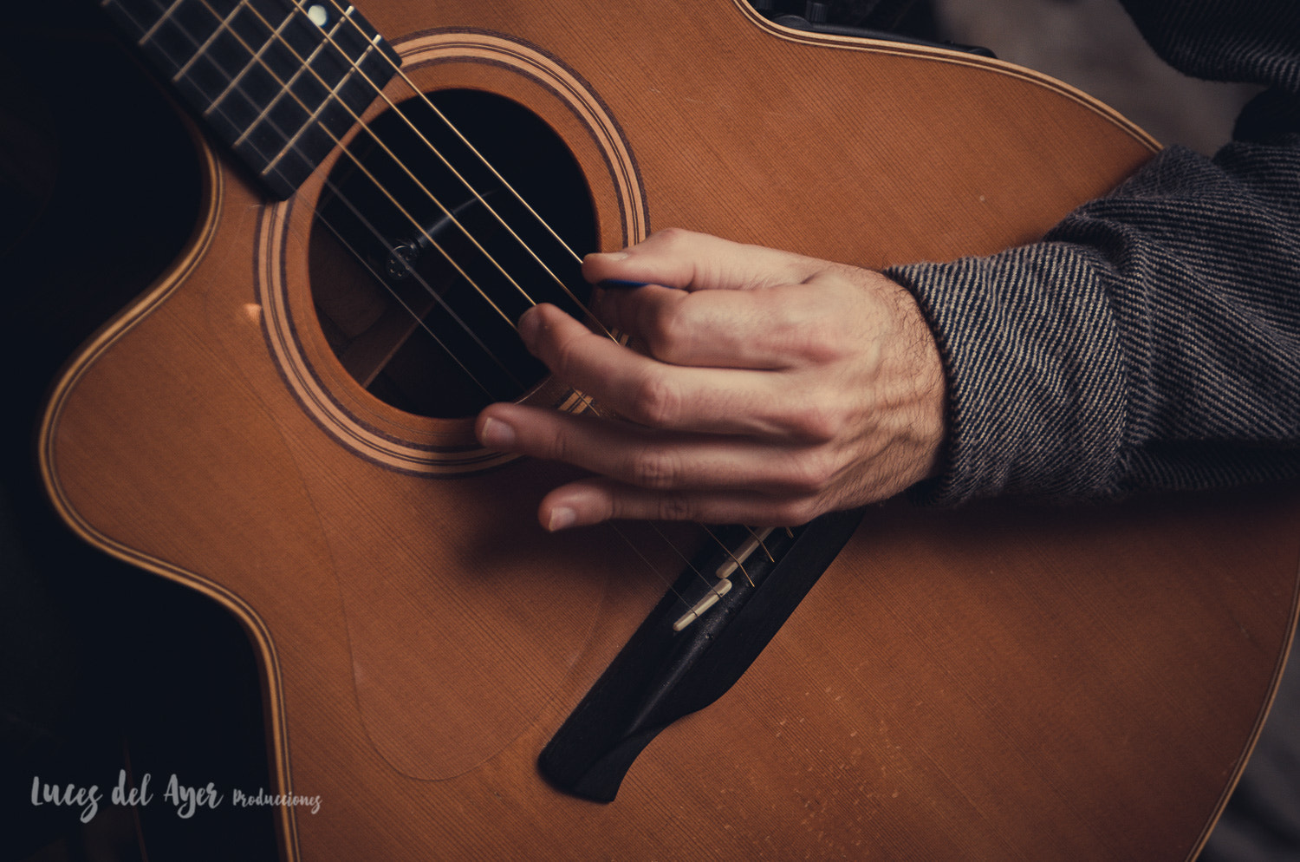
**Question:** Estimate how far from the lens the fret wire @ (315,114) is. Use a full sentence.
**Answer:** The fret wire @ (315,114) has a depth from the camera of 0.218 meters.

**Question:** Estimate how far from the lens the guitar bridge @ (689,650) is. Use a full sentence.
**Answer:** The guitar bridge @ (689,650) has a depth from the camera of 0.249 meters.

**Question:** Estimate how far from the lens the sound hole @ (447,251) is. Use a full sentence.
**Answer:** The sound hole @ (447,251) has a depth from the camera of 0.287 meters.

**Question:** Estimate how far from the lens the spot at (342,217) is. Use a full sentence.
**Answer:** The spot at (342,217) has a depth from the camera of 0.272 meters.

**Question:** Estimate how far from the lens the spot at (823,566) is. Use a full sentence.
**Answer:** The spot at (823,566) has a depth from the camera of 0.263 meters.

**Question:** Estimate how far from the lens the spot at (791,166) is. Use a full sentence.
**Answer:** The spot at (791,166) has a depth from the camera of 0.262 meters.

